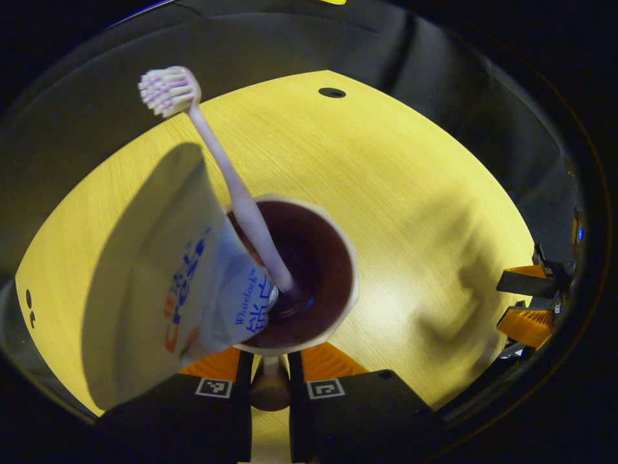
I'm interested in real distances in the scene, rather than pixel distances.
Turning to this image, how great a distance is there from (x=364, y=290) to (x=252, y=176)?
181mm

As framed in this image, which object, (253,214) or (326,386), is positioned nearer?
(326,386)

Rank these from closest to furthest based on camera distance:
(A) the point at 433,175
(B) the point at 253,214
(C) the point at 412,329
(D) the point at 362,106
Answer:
(B) the point at 253,214 → (C) the point at 412,329 → (A) the point at 433,175 → (D) the point at 362,106

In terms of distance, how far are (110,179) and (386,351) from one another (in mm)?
458

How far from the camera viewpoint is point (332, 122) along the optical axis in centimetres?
27.1

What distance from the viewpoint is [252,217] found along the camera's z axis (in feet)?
0.281

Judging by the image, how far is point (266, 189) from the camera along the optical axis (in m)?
0.216

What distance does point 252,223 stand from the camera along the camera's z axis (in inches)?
3.38

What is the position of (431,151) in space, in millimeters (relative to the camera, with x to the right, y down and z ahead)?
(217, -154, 282)

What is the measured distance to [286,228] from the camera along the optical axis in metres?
0.111

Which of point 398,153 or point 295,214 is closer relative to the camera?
point 295,214

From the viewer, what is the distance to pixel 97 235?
16.8cm

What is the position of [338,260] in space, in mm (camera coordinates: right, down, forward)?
(14, 15, 95)

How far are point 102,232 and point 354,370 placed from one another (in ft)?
1.047

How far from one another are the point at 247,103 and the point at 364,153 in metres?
0.216

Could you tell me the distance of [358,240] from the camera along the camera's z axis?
207mm

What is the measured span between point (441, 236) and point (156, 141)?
1.448 ft

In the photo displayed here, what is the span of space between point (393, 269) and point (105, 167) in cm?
46.4

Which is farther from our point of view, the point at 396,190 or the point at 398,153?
the point at 398,153

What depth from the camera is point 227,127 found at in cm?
24.9

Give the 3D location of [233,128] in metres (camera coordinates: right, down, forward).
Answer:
(-0.101, -0.171, 0.248)

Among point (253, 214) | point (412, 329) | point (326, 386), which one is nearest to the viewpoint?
point (326, 386)

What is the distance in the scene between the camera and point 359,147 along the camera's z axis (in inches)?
10.10
